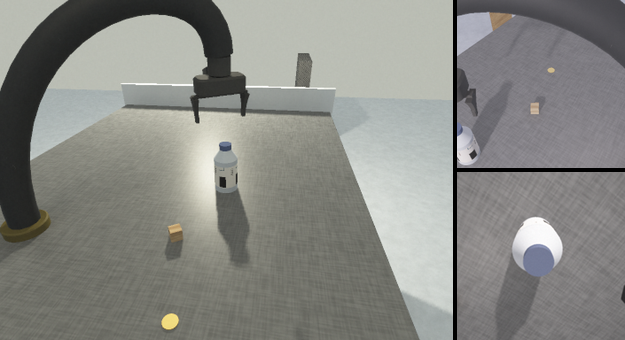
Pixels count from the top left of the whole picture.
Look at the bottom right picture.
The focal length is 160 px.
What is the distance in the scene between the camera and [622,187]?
0.834 feet

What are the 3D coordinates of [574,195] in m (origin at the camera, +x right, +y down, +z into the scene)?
(0.051, -0.094, 0.254)

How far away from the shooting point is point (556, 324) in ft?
1.098

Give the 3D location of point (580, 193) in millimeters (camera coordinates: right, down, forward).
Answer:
(61, -97, 253)

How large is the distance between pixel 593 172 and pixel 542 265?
178mm

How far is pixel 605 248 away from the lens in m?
0.286

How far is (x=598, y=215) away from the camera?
10.48 inches

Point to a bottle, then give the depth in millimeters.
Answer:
(537, 252), 151 millimeters

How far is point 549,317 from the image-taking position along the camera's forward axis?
12.93 inches

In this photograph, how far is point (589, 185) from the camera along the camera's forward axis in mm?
251

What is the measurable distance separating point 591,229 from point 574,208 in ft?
0.148

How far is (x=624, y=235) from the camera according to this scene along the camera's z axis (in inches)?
11.02

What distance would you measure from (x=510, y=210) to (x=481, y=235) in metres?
0.066

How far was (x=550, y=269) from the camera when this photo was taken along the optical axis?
15.8 centimetres
